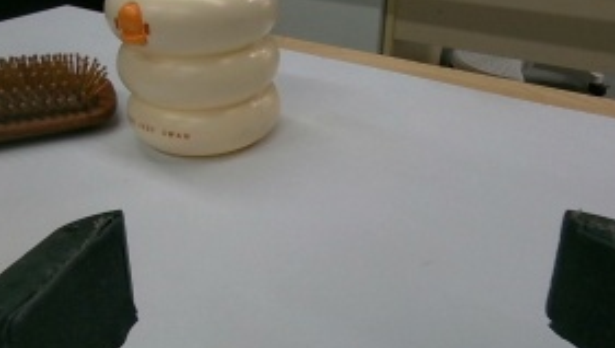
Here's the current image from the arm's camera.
Range to point x=430, y=189, in inches? Leave out the unit.
10.9
Pick the farther one: point x=500, y=252 or point x=476, y=49.
point x=476, y=49
how far is it point x=250, y=119 to point x=9, y=121
In inches, please. Leave out the unit.
6.4
